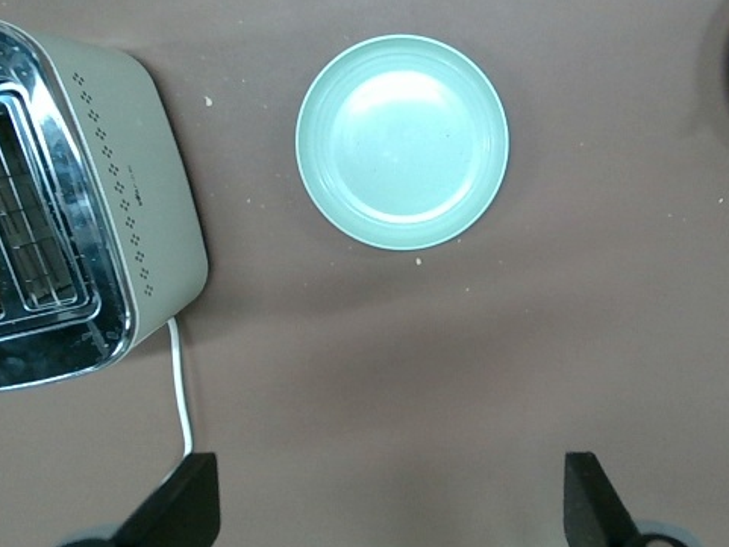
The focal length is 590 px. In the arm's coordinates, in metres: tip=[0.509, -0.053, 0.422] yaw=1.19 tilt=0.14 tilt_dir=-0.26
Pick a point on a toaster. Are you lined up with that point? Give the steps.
Toaster: at (56, 137)
Spot straight below the gripper: (412, 209)
Error right in the image ≈ -0.231 m
Error up in the image ≈ 0.084 m
Image right, in the arm's axes = (cos(yaw), sin(yaw)) = (cos(1.19), sin(1.19)) = (0.372, 0.928)
Image up, in the arm's axes = (-sin(yaw), cos(yaw)) = (-0.928, 0.372)
Move = error right × image right + error up × image up = -0.231 × (0.372, 0.928) + 0.084 × (-0.928, 0.372) = (-0.164, -0.183) m
Goal = tip + move = (0.509, -0.053) + (-0.164, -0.183) = (0.345, -0.236) m
Distance to move = √((-0.164)² + (-0.183)²) = 0.246 m
Lined up (within 0.02 m)? 0.246 ≥ 0.02, so no
